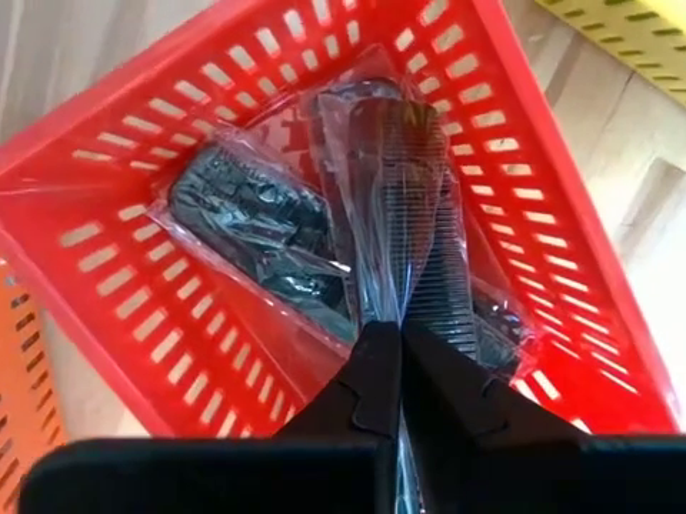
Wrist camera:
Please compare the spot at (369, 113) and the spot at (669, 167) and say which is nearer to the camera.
spot at (369, 113)
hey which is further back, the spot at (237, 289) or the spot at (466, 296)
spot at (237, 289)
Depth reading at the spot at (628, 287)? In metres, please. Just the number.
0.107
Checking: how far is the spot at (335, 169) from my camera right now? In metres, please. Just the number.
0.119
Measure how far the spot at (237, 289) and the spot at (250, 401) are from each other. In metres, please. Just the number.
0.035
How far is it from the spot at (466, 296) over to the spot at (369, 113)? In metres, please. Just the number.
0.053
